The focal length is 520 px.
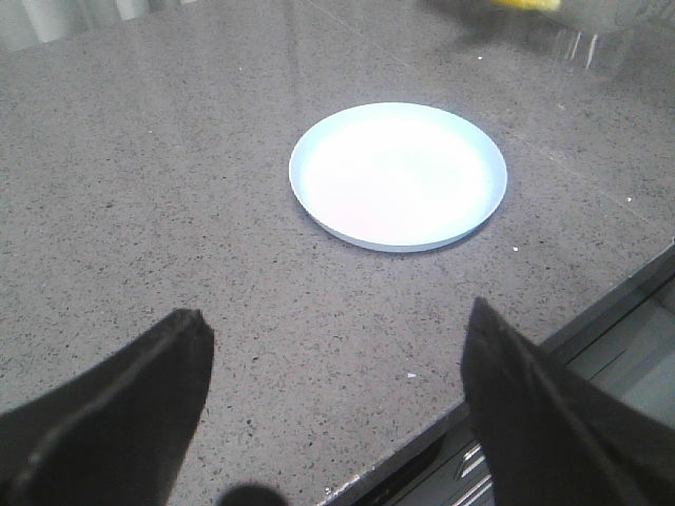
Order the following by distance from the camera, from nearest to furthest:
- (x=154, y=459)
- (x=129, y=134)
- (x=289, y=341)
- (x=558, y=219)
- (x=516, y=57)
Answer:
(x=154, y=459) → (x=289, y=341) → (x=558, y=219) → (x=129, y=134) → (x=516, y=57)

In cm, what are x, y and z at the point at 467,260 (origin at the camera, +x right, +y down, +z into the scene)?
(9.6, 2.3, 38.4)

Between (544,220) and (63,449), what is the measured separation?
0.398 m

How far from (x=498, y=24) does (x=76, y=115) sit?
492 millimetres

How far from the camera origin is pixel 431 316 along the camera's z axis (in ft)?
1.160

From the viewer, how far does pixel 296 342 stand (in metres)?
0.345

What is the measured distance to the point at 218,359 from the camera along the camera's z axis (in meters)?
0.338

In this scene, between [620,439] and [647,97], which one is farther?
[647,97]

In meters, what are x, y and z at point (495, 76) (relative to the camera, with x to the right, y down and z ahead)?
(0.168, -0.164, 0.556)

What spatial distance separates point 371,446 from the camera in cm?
29.7

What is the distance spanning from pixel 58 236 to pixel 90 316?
3.68 inches

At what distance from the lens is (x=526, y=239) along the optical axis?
0.397 meters

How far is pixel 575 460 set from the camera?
0.242ft

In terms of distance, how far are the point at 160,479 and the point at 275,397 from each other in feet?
0.770

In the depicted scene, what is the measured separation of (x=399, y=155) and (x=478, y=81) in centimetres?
15.4

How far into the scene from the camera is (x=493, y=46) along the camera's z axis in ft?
1.961

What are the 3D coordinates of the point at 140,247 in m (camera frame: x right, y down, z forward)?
(-0.155, 0.014, 0.409)

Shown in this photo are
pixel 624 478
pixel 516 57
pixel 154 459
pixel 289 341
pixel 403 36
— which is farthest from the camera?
pixel 403 36

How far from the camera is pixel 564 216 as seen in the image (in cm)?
41.2

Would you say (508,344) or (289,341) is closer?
(508,344)

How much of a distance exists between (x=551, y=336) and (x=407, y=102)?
282 millimetres

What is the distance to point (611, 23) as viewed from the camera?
2.043ft

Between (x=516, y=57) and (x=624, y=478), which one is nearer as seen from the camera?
(x=624, y=478)
